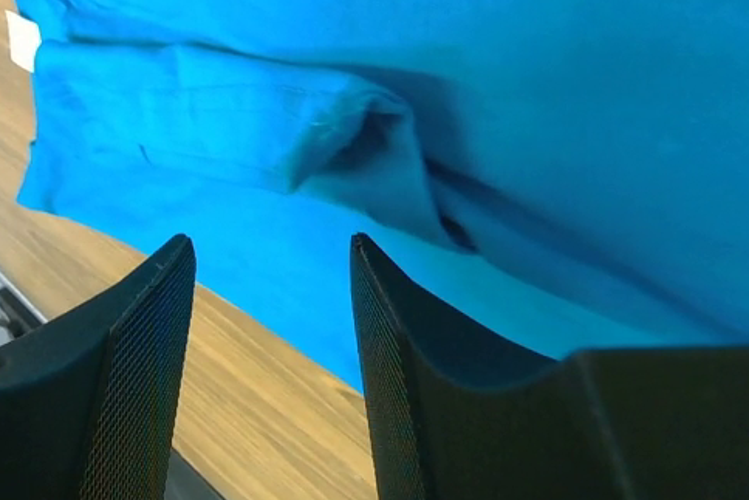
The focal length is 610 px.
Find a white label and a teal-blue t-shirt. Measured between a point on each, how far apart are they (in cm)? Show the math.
White label: at (22, 31), depth ≈ 28.7 cm
Teal-blue t-shirt: at (469, 28), depth ≈ 12.4 cm
Difference across the image ≈ 16.9 cm
Depth difference = 28.7 − 12.4 = 16.3 cm
Total distance = √(difference across the image² + depth difference²) = √(16.9² + 16.3²) = 23.5 cm
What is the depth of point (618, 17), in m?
0.11
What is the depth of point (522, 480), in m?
0.05
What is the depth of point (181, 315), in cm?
13.0
